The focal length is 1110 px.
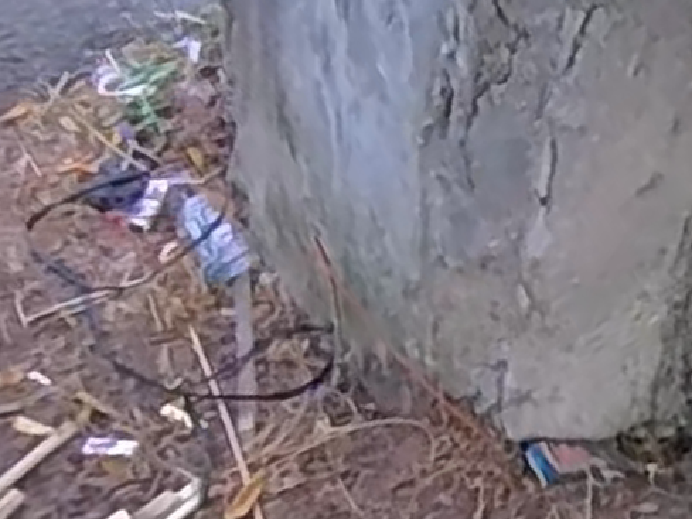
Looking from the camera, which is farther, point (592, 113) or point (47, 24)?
point (47, 24)

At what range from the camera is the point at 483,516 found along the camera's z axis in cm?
108.2

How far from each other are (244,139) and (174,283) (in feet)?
0.78

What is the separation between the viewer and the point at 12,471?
1.24 m

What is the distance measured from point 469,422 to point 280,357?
0.974 ft

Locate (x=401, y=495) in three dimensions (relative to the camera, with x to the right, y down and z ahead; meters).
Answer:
(0.058, 0.239, 1.134)

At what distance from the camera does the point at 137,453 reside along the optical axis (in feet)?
4.09

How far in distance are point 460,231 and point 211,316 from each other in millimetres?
493

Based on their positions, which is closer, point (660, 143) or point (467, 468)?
point (660, 143)

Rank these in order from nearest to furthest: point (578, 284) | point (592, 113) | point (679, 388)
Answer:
point (592, 113)
point (578, 284)
point (679, 388)

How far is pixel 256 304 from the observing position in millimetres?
1461

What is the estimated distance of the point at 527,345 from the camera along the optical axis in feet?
3.56

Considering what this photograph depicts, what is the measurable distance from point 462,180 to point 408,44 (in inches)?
5.71

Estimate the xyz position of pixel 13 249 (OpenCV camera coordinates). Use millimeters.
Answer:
(-444, -15, 1555)

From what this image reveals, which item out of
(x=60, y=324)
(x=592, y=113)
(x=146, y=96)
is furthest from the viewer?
(x=146, y=96)

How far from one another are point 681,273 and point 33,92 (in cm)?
111.4

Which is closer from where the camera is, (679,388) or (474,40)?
(474,40)

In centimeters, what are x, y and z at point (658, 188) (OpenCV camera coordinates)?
(30.1, -6.8, 104.4)

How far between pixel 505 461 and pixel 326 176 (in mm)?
412

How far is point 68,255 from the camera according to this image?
1550 mm

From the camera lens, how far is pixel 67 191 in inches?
64.95

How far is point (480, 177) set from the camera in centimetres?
101.7

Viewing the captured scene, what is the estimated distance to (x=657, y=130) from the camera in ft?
3.28
